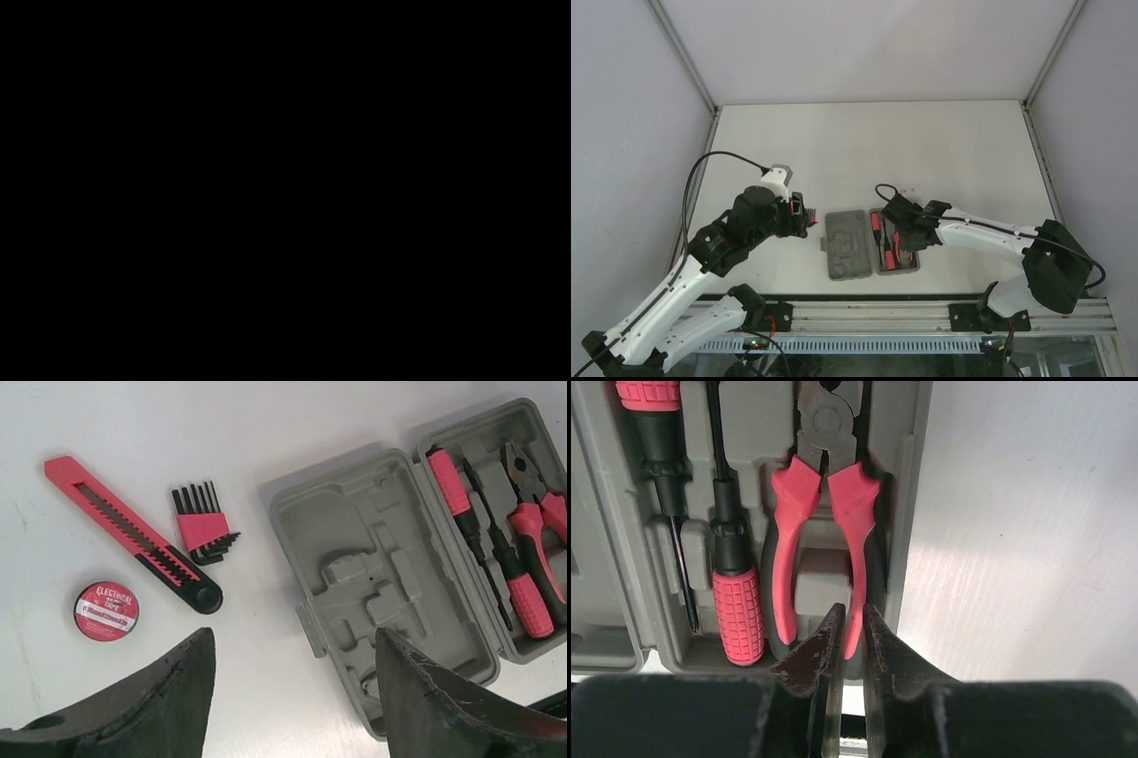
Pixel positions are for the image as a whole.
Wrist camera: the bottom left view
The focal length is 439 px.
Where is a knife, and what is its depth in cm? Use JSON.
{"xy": [130, 531], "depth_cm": 31.2}
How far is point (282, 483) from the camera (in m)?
0.348
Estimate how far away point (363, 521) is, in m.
0.350
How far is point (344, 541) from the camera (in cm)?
34.6
